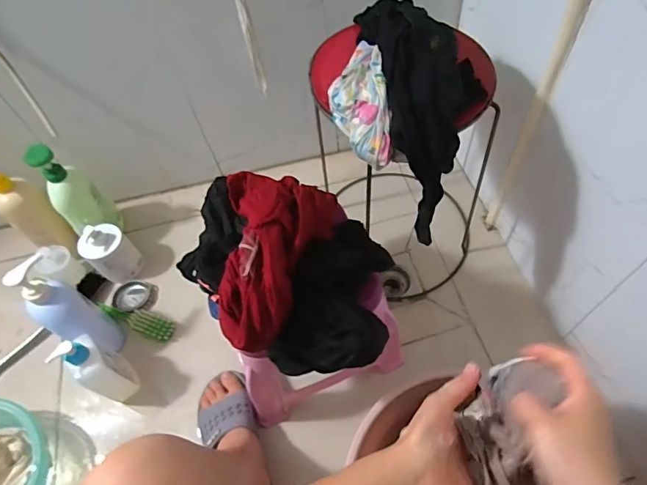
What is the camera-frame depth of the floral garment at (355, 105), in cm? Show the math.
Opposite edges: (359, 43), (378, 169)
Real size parallel to the image plane ≈ 17.7 cm
Size in the image = √((378 - 359)² + (169 - 43)²) = 127 px
Focal length ≈ 440 px
Depth = focal length · real size / size in the image = 440 · 17.7 / 127 = 61.3 cm
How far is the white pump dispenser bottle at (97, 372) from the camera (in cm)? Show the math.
Opposite edges: (58, 344), (137, 392)
Real size parallel to the image plane ≈ 16.2 cm
Size in the image = √((137 - 58)² + (392 - 344)²) = 92 px
Depth = focal length · real size / size in the image = 440 · 16.2 / 92 = 77.5 cm
